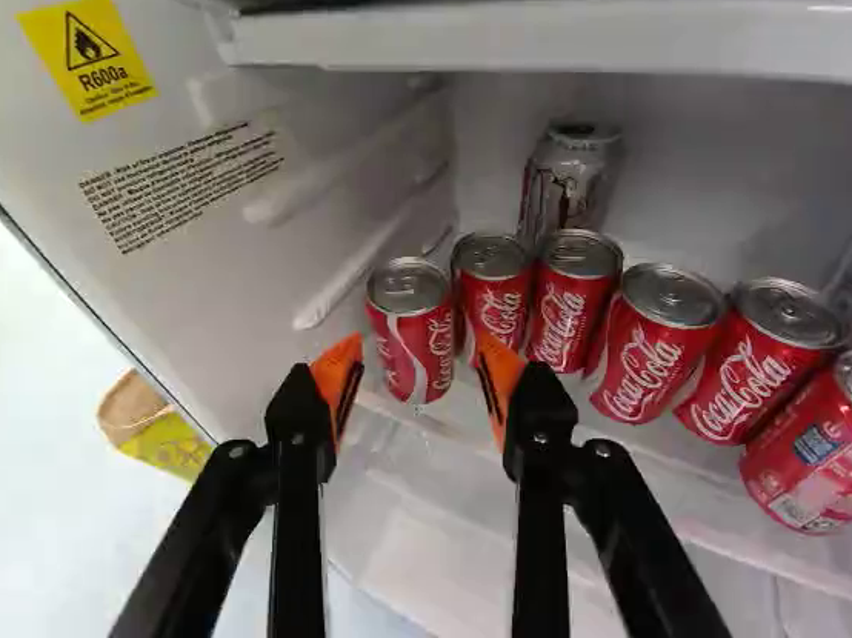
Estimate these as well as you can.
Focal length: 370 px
To bring the silver metal lid to the middle of the view, should the image content be dragged right or left? Answer: left
Would cropping away the left half of the photo leave the silver metal lid in it? Answer: yes
